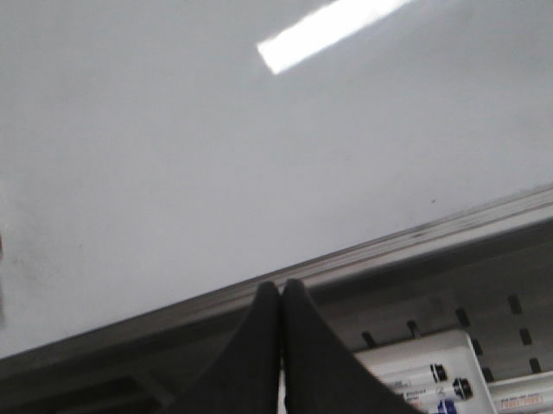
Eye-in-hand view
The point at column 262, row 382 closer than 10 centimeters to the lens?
yes

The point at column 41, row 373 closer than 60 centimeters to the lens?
yes

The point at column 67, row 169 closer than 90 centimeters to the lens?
yes

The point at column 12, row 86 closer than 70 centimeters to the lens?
yes

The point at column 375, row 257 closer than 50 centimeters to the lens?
yes

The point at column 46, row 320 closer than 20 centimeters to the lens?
no

